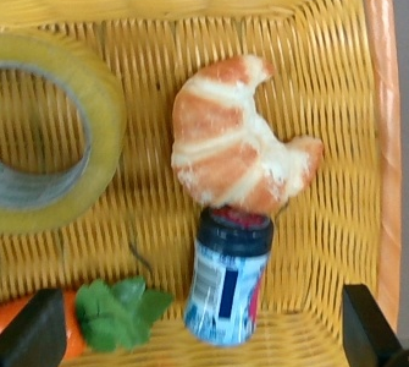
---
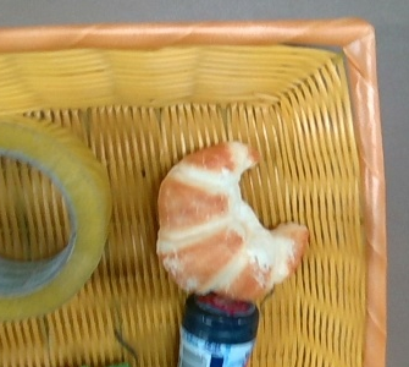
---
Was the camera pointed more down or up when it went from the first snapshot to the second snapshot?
up
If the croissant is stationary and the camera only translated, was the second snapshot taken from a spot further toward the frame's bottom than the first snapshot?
no
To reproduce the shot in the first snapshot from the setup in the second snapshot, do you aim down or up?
down
